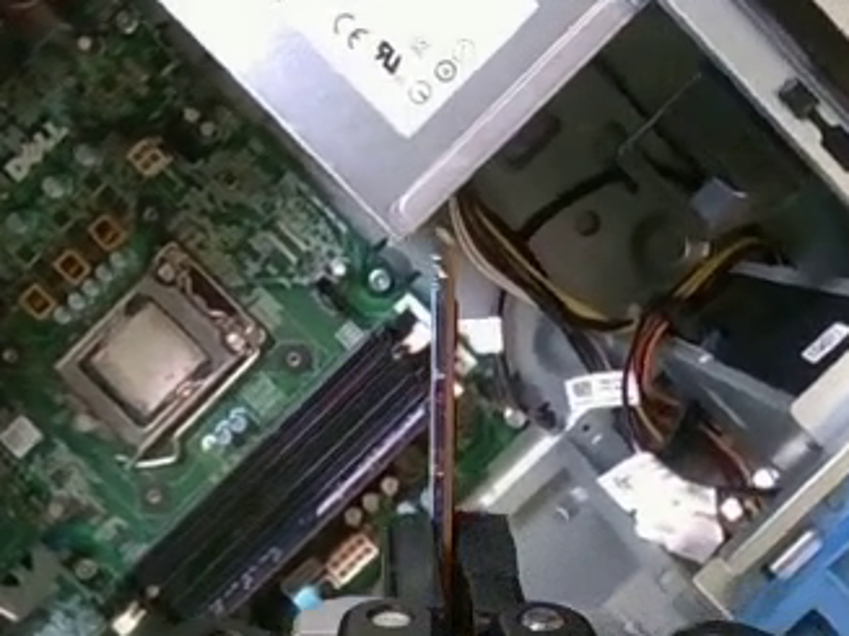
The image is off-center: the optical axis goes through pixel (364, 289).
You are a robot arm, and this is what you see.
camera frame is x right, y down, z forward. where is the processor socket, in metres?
-0.070, 0.019, 0.381
